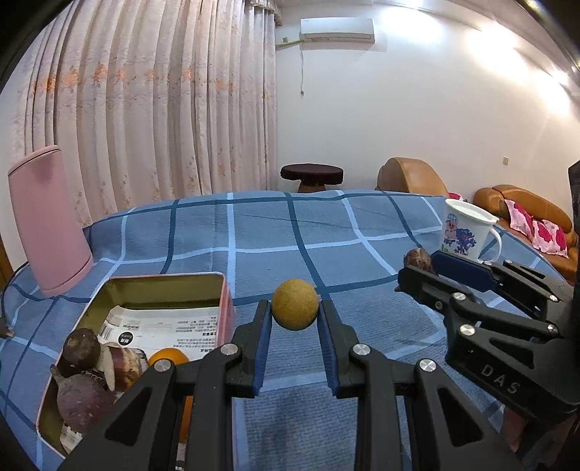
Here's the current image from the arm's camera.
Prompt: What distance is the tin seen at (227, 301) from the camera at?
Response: I'd estimate 18.0 centimeters.

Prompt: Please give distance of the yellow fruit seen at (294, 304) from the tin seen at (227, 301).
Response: Just about 9.3 centimeters.

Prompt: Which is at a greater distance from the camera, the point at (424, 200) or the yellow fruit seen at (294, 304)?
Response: It would be the point at (424, 200).

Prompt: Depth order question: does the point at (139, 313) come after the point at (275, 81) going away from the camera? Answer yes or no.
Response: no

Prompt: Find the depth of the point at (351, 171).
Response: 235.1 centimeters from the camera.

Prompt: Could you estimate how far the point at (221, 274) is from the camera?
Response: Maybe 19.7 centimeters.

